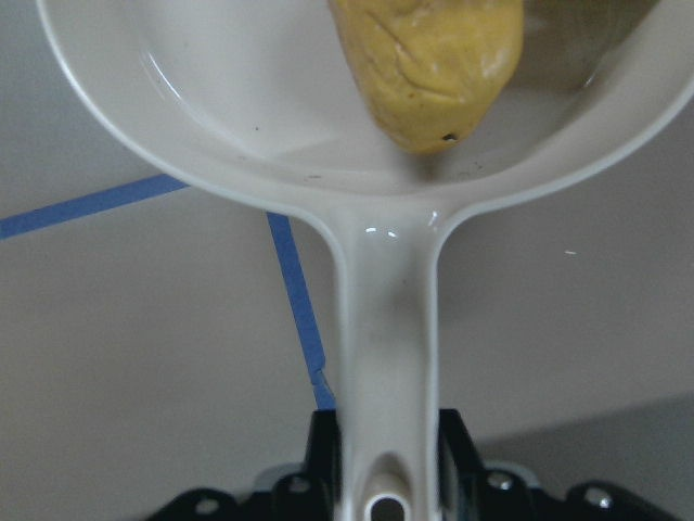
Is distance camera to pixel (547, 48) smaller than 10 centimetres?
[A] Yes
[B] No
[B]
Is distance camera to pixel (549, 334) smaller than 50 centimetres?
[A] Yes
[B] No
[A]
Is distance camera to pixel (511, 357) smaller than 10 centimetres?
[A] No
[B] Yes
[A]
Is distance camera to pixel (400, 337) smaller than 30 centimetres?
[A] Yes
[B] No
[A]
Is distance camera to pixel (270, 125) smaller than 40 centimetres?
[A] Yes
[B] No
[A]
Is distance camera to pixel (73, 283) smaller than 12 centimetres?
[A] No
[B] Yes
[A]
Measure pixel (270, 125) to pixel (641, 281), straight line.
[A] 10.0 centimetres
[B] 35.4 centimetres
[C] 66.6 centimetres
[D] 18.8 centimetres
[D]
Work out how far pixel (641, 281) is from the camera's viewpoint.
[A] 11.4 centimetres
[B] 51.2 centimetres
[C] 24.2 centimetres
[D] 5.4 centimetres
[C]
